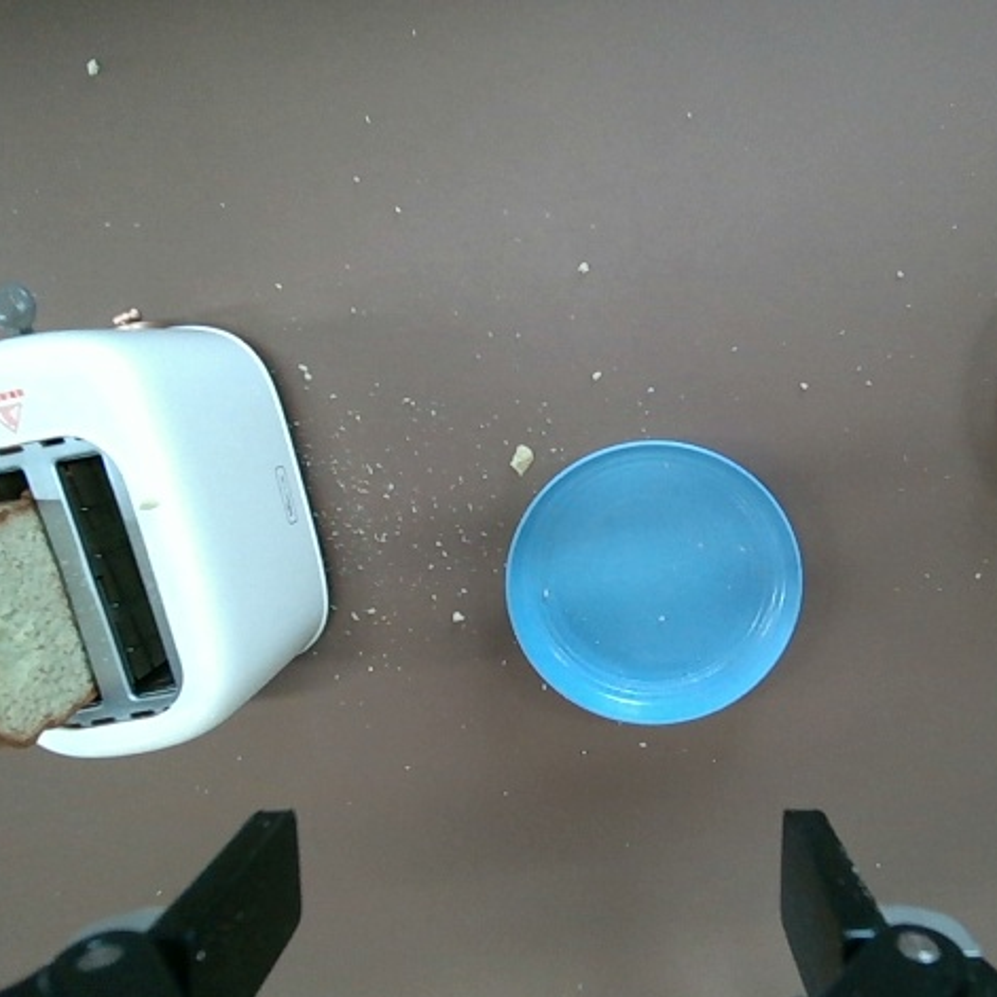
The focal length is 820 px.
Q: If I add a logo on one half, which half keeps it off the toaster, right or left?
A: right
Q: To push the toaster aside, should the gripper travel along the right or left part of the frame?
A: left
